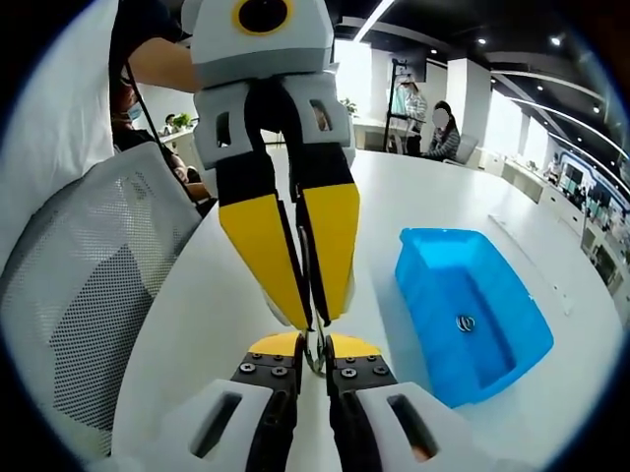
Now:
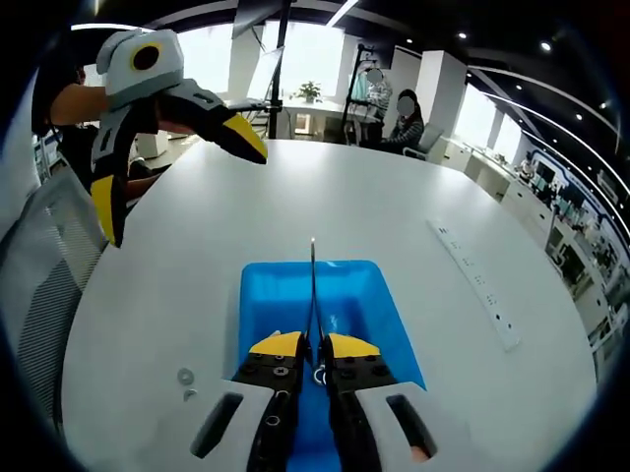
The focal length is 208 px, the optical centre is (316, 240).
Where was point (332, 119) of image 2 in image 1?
[372, 134]
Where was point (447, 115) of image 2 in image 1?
[478, 124]
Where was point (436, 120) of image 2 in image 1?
[469, 129]
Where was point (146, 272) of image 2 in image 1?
hidden
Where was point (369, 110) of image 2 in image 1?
[408, 124]
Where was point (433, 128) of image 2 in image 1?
[468, 138]
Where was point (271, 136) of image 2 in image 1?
hidden
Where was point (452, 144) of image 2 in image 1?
[486, 153]
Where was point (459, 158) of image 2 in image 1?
[493, 168]
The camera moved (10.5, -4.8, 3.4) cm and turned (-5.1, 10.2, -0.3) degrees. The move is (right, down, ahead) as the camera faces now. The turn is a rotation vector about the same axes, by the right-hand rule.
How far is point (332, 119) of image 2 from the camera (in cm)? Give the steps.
Match in image 1: (372, 134)
Lens distortion: too large to triangulate
Estimated depth ~ 240.9 cm
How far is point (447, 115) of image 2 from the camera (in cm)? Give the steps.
Match in image 1: (478, 124)
Lens distortion: too large to triangulate
Estimated depth ~ 291.4 cm
